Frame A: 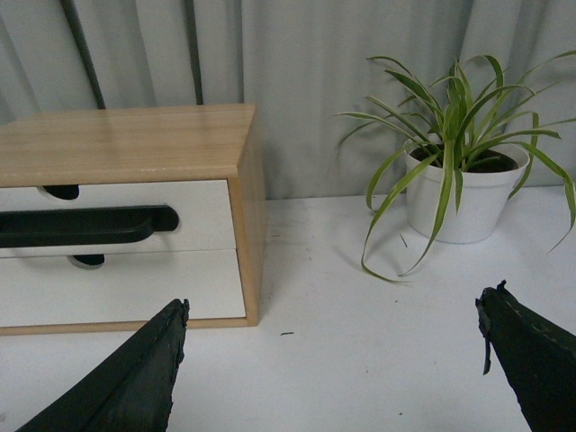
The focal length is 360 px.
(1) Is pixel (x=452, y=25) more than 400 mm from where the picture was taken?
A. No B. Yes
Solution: B
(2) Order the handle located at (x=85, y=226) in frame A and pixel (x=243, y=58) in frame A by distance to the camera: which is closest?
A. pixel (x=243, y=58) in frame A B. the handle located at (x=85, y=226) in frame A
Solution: B
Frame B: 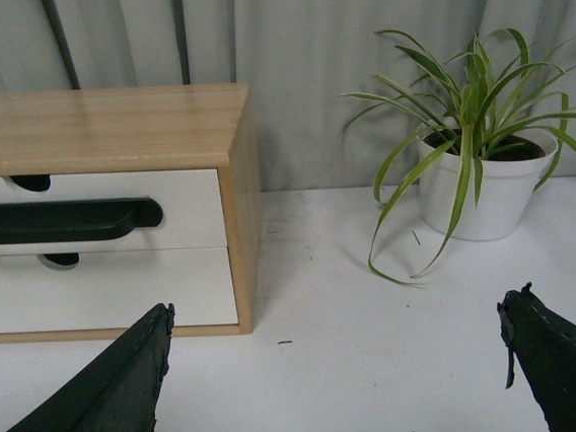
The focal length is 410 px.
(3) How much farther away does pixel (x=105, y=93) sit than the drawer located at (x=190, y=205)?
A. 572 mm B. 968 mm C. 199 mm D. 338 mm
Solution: C
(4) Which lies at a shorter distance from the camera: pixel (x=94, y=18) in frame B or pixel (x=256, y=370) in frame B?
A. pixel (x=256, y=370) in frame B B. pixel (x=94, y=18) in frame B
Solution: A
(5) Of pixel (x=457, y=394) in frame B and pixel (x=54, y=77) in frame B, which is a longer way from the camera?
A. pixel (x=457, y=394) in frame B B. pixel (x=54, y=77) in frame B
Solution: B
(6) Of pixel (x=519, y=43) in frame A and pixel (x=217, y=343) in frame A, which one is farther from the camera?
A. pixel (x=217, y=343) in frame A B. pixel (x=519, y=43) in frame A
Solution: B
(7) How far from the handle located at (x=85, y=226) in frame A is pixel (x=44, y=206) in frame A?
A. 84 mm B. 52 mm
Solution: B
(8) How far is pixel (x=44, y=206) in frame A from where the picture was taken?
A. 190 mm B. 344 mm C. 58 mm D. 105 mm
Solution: B
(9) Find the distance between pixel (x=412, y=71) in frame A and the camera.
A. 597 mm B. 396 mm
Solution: A
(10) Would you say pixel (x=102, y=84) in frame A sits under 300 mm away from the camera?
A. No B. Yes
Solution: A
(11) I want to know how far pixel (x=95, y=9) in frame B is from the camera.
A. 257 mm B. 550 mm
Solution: B
